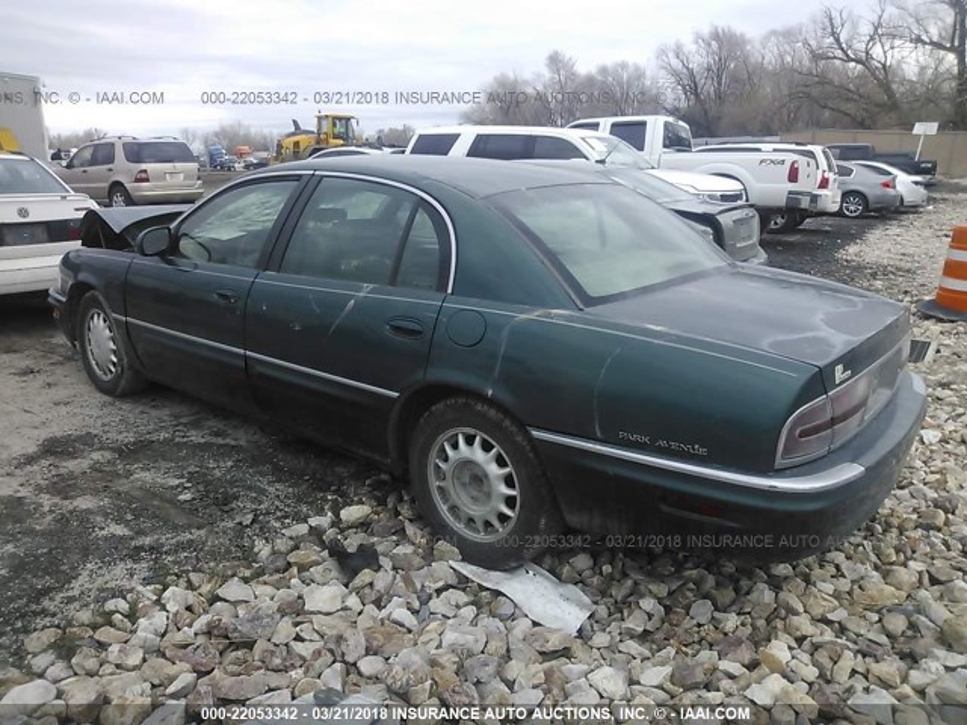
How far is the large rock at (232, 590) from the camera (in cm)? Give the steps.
Opposite edges: (215, 593), (254, 593)
Actual span ≈ 14.9 cm
Span in pixels = 254 − 215 = 39 px
Focal length ≈ 760 px
Distance from the camera = focal length × actual span / span in pixels = 760 × 14.9 / 39 = 290.4 cm
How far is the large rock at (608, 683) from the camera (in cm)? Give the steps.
Opposite edges: (588, 680), (627, 680)
Actual span ≈ 12.7 cm
Span in pixels = 627 − 588 = 39 px
Distance from the camera = focal length × actual span / span in pixels = 760 × 12.7 / 39 = 247.5 cm
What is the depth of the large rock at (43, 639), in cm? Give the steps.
Opposite edges: (24, 647), (61, 632)
Actual span ≈ 13.9 cm
Span in pixels = √((61 − 24)² + (647 − 632)²) = 40 px
Distance from the camera = focal length × actual span / span in pixels = 760 × 13.9 / 40 = 264.1 cm
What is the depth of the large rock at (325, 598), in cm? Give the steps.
Opposite edges: (303, 594), (346, 594)
Actual span ≈ 16.5 cm
Span in pixels = 346 − 303 = 43 px
Distance from the camera = focal length × actual span / span in pixels = 760 × 16.5 / 43 = 291.6 cm
